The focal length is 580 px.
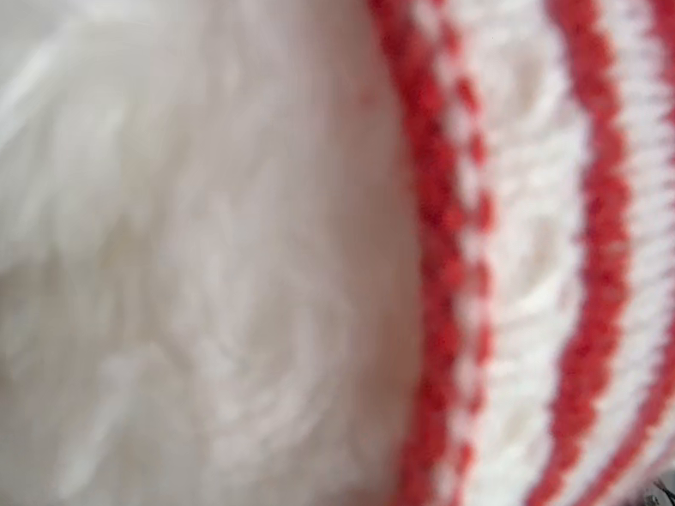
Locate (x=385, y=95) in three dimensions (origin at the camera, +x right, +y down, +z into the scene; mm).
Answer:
(3, -11, 48)

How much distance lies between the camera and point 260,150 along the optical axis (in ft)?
0.16

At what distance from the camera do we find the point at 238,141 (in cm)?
5.1

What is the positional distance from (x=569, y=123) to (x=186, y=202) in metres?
0.03

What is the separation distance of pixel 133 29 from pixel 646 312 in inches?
2.11

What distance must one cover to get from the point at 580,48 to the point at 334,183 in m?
0.02

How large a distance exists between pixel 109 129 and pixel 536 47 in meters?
0.04

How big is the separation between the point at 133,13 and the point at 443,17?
0.02 meters

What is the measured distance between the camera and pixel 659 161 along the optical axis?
5.8 centimetres

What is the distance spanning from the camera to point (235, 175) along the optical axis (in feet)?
0.17

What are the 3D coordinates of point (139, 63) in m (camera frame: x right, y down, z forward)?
(-0.017, -0.014, 0.048)

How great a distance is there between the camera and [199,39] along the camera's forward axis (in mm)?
49

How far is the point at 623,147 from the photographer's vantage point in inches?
2.19

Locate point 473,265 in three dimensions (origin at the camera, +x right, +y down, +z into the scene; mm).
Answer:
(10, 1, 48)

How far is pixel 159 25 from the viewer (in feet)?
0.16

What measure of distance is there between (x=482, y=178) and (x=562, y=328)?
0.63 inches

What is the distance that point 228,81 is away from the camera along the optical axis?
5.1 cm

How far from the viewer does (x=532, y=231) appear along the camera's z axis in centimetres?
5.1
